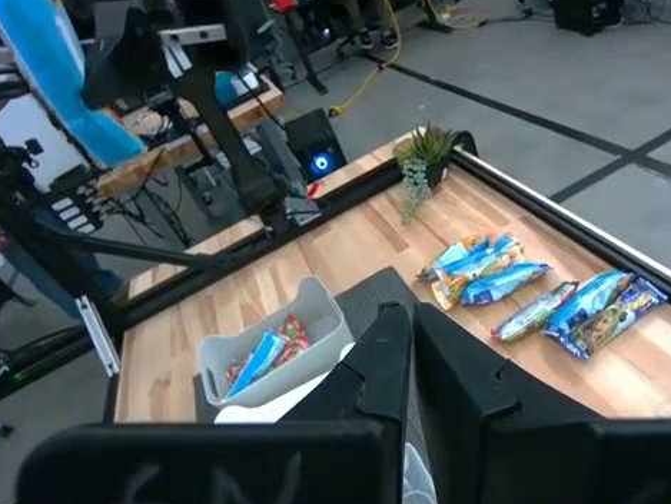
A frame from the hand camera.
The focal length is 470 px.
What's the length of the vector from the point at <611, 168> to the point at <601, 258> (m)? 1.71 m
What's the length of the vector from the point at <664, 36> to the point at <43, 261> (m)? 3.44 m
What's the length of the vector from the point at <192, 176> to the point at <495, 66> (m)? 2.30 m
